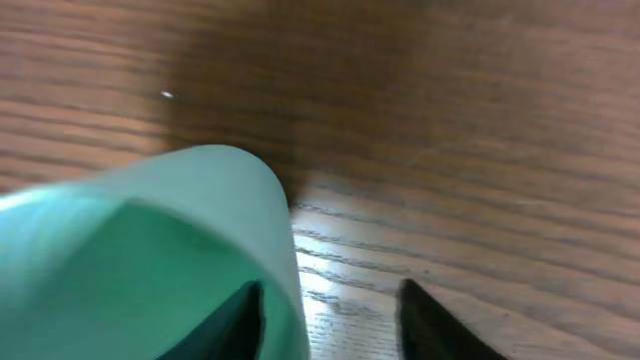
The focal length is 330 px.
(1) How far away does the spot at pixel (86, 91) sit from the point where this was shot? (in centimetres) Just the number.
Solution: 14.5
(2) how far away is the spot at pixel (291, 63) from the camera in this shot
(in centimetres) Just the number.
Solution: 13.9
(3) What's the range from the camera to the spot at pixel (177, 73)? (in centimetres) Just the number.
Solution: 14.2
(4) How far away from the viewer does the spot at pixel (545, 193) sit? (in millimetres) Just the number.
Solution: 145
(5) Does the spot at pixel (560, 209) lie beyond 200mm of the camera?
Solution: Nope.
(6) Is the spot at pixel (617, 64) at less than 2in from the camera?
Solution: Nope.
